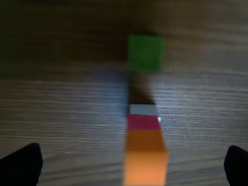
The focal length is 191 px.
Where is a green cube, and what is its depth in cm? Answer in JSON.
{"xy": [146, 52], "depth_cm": 14.3}
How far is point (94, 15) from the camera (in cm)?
15.9
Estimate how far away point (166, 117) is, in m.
0.189
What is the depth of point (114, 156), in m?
0.202
